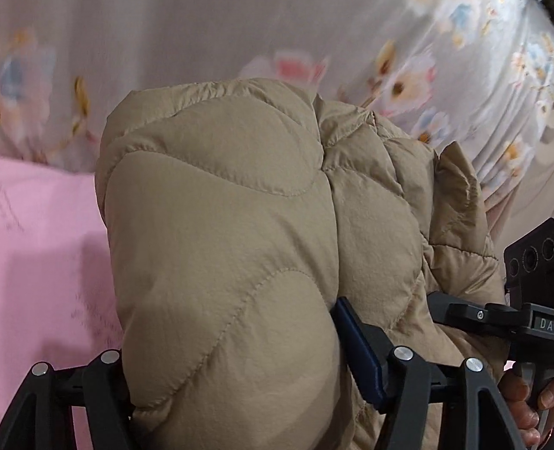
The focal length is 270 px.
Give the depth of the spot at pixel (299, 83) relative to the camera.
41.0 centimetres.

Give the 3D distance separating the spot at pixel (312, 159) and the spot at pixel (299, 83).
My estimate is 36.0 centimetres.

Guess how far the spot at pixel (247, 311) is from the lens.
Around 7.3 centimetres.

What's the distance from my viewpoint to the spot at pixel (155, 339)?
Looks like 6.2 centimetres.

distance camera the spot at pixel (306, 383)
I'd say 7.3 centimetres.

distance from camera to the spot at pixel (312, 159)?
Around 12.0 centimetres.

